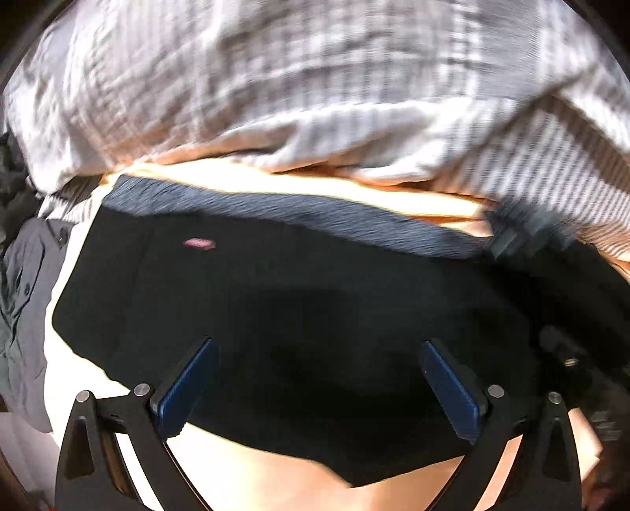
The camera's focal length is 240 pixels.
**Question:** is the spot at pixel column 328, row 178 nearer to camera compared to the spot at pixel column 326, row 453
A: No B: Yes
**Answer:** A

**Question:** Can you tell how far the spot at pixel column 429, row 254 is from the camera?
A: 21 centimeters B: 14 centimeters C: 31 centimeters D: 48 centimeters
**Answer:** A

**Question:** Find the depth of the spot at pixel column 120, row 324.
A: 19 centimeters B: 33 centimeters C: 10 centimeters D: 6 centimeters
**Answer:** A

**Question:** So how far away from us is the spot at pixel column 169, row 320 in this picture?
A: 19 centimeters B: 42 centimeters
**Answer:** A

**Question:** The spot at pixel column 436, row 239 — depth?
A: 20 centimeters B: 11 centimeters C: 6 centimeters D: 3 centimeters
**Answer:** A

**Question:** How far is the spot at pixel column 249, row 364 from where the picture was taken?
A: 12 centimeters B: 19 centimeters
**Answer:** B

